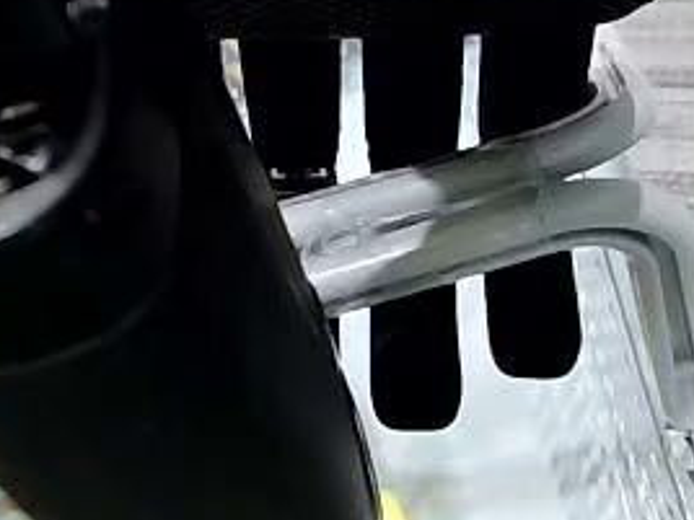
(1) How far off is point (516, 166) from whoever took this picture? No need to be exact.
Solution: Looks like 10cm.
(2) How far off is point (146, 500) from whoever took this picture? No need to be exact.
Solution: Looks like 7cm.
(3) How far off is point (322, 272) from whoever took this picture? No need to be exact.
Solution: Looks like 10cm.
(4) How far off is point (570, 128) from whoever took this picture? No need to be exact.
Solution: Looks like 10cm.
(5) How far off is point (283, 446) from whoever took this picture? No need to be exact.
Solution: Looks like 7cm.
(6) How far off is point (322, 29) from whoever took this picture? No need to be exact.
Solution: Looks like 8cm.
